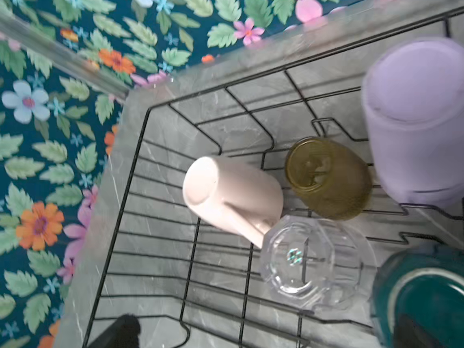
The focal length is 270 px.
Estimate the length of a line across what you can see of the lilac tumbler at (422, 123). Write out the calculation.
True size ≈ 12.4 cm
Endpoints: (417, 40), (428, 203)
Size in the image = √((428 - 417)² + (203 - 40)²) = 163 px
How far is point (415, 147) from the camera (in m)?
0.168
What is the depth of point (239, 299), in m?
0.365
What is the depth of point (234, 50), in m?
0.565
